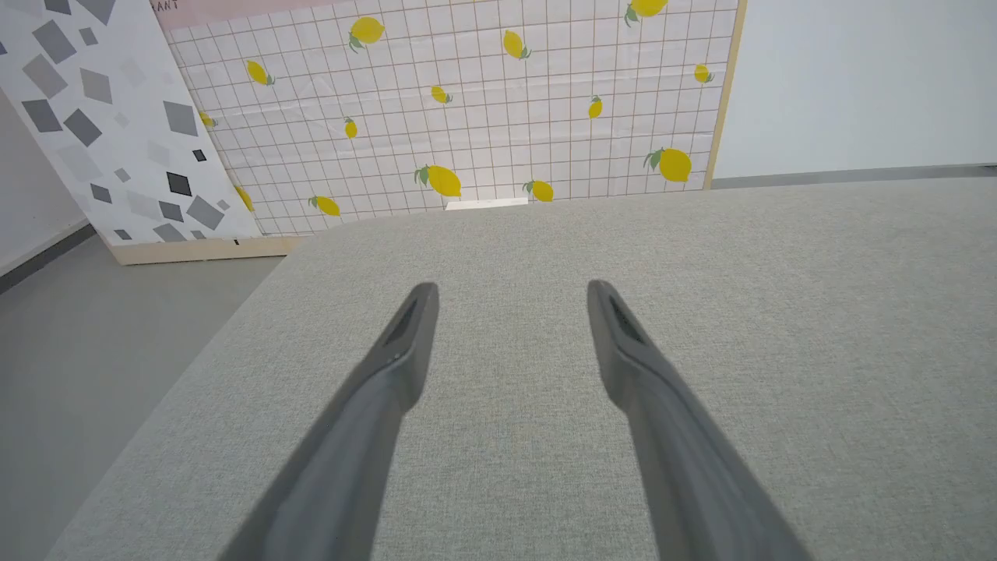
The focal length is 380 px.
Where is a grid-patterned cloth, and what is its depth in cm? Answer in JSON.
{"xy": [514, 133], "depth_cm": 91.8}
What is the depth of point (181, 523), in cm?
21.0
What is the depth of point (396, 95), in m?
0.876
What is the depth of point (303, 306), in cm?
36.5
